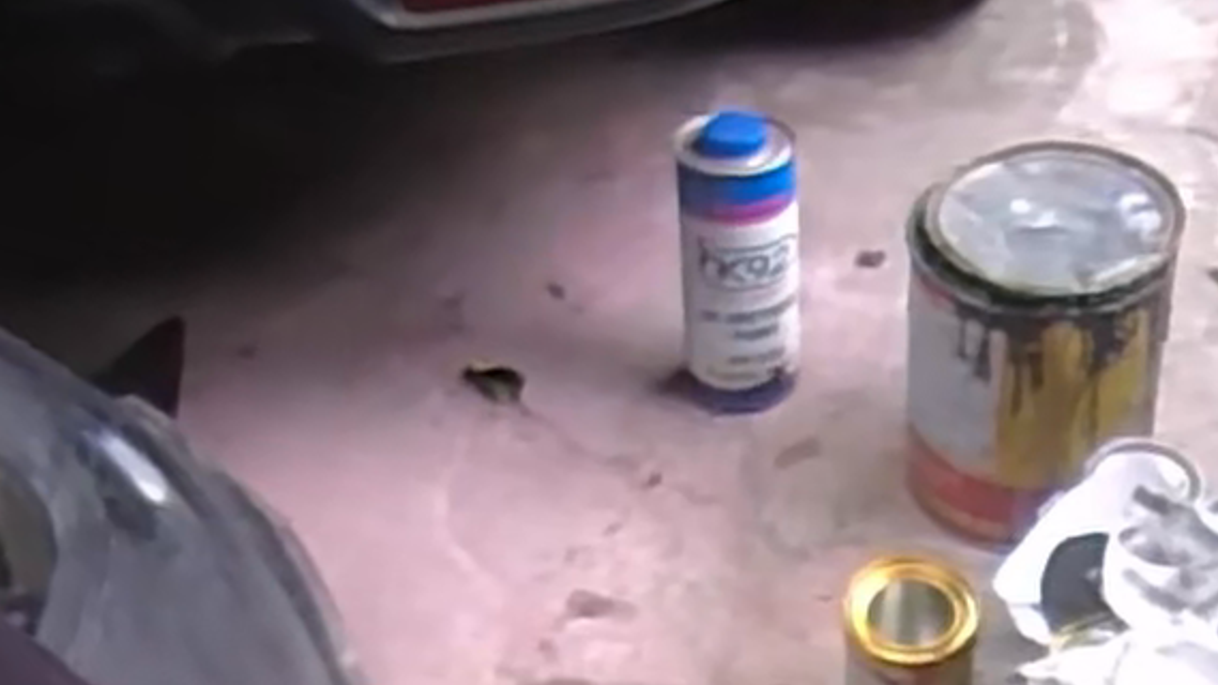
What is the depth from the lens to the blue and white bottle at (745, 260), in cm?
115.5
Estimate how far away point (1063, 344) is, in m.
0.980
